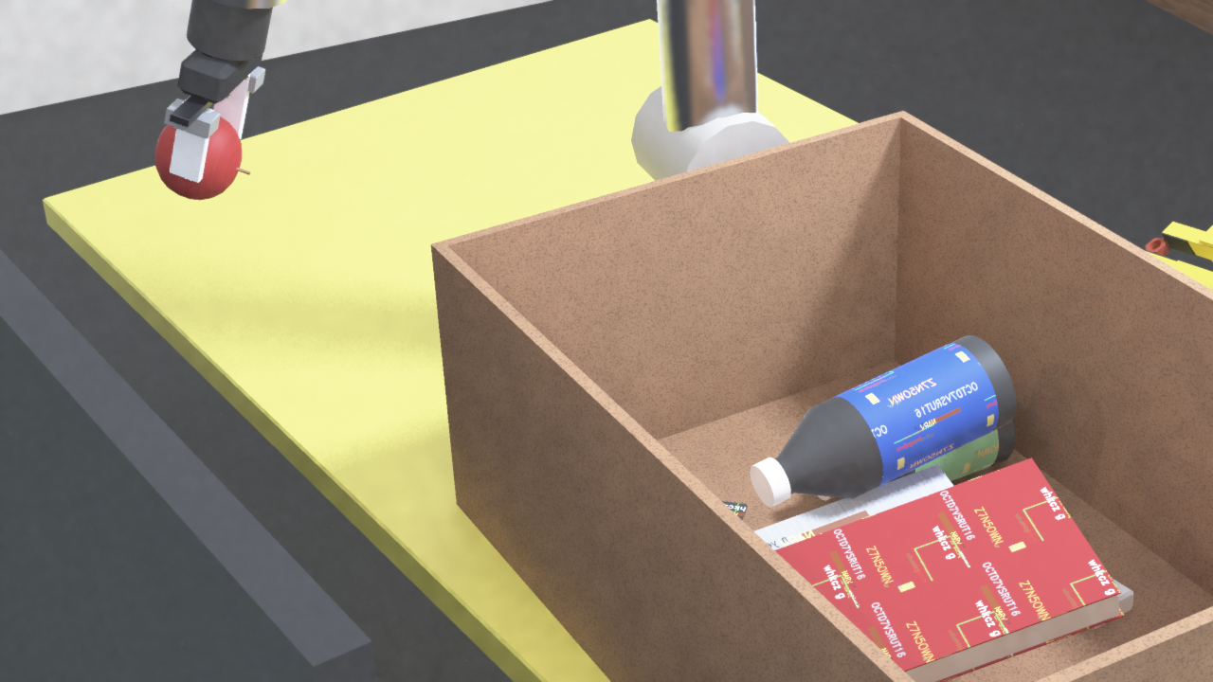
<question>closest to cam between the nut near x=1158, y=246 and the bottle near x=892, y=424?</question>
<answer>bottle</answer>
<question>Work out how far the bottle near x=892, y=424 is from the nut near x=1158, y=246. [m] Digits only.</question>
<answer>0.38</answer>
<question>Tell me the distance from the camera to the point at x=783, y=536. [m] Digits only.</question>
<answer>1.37</answer>
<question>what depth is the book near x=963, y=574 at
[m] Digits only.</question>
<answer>1.28</answer>
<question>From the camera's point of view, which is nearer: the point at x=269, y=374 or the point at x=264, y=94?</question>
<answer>point at x=269, y=374</answer>
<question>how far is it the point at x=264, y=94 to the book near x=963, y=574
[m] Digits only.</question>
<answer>3.40</answer>
